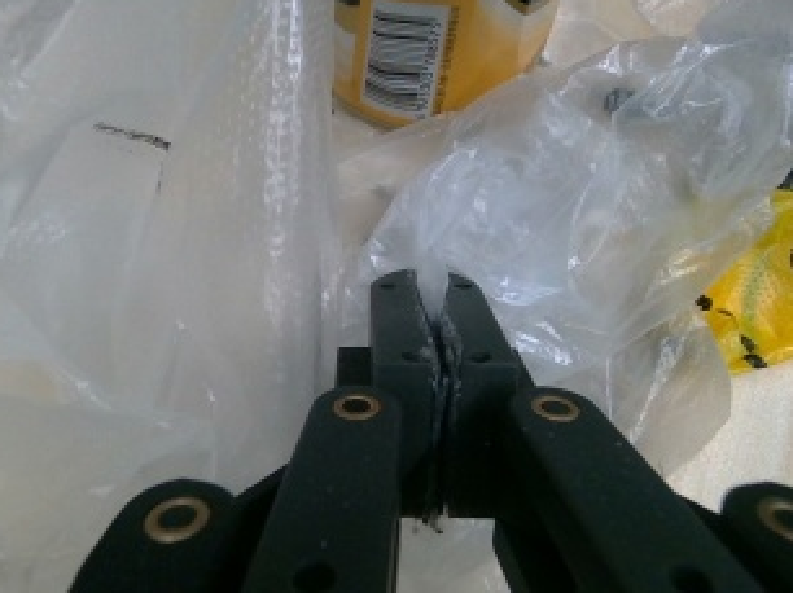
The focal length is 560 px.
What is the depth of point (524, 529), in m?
0.068
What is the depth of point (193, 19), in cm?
14.8
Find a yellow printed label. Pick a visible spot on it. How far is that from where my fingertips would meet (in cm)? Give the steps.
Where the fingertips would meet: at (418, 319), depth ≈ 11.4 cm
Yellow printed label: at (441, 32), depth ≈ 11.4 cm
Ahead = object depth − fingertip depth = 11.4 − 11.4 = 0.0 cm
Right of the fingertips ≈ 0.5 cm
Down from the fingertips ≈ -5.9 cm
Total distance = √(ahead² + right² + down²) = √(0.0² + 0.5² + (-5.9)²) = 5.9 cm
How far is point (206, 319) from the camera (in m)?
0.113
